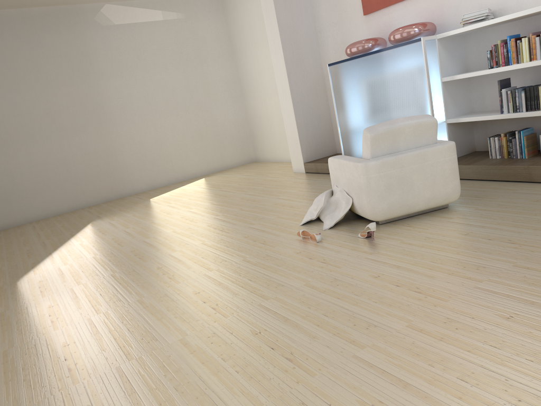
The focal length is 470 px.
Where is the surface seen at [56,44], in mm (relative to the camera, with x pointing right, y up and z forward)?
(-3800, 2816, 8310)

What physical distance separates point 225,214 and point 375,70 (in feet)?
8.33

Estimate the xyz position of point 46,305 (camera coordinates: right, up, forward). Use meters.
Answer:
(-1.80, -0.82, 3.77)

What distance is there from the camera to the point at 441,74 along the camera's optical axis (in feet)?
17.1

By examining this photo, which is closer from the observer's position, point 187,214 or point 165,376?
point 165,376

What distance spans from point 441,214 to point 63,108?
7.07 meters

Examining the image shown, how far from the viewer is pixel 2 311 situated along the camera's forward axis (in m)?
3.83

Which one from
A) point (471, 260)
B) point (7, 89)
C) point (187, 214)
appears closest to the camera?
point (471, 260)

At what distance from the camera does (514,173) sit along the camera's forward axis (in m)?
4.52

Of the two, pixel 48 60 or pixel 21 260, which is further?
pixel 48 60

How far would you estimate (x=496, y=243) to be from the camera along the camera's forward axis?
316cm

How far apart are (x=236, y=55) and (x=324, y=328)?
330 inches

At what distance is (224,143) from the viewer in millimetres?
10112

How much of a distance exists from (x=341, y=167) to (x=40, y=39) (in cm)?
656

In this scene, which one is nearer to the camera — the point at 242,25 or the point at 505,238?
the point at 505,238

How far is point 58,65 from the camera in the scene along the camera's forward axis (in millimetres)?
8363

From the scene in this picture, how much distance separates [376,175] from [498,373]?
7.26 ft

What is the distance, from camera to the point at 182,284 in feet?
11.8

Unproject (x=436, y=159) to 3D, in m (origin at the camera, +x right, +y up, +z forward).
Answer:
(1.40, 0.36, 3.95)

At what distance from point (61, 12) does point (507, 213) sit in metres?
8.03

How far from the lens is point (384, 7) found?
20.3 ft

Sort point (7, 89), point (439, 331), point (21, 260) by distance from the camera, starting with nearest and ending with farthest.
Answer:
1. point (439, 331)
2. point (21, 260)
3. point (7, 89)

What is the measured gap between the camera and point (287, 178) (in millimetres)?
7442
